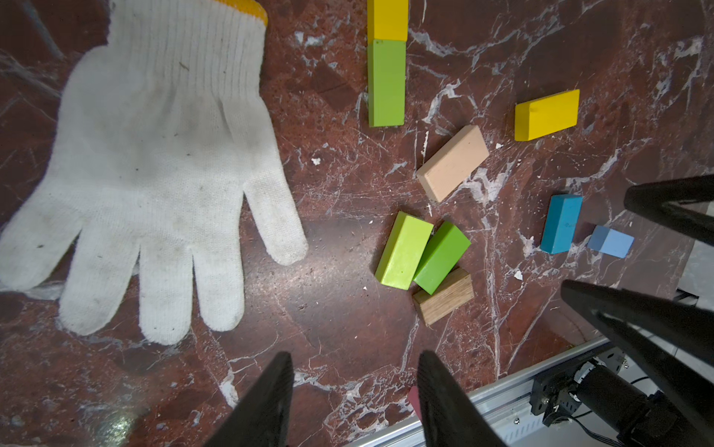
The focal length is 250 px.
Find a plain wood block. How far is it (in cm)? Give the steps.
Location: (462, 154)
Edge pixels: (425, 191), (481, 135)
Size in pixels = sqrt((481 - 425)^2 + (191 - 135)^2) = 79 px
True size ≈ 6.3 cm
Distance = focal length * true size / size in pixels = 250 * 6.3 / 79 = 19.9 cm
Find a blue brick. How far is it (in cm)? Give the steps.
Location: (563, 210)
Edge pixels: (553, 253), (568, 194)
Size in pixels = sqrt((568 - 553)^2 + (253 - 194)^2) = 61 px
True size ≈ 6.2 cm
Distance = focal length * true size / size in pixels = 250 * 6.2 / 61 = 25.4 cm
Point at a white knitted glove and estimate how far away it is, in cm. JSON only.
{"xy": [164, 143], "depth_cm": 14.7}
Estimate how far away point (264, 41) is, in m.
0.151
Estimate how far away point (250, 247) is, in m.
0.185
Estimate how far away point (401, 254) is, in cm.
21.3
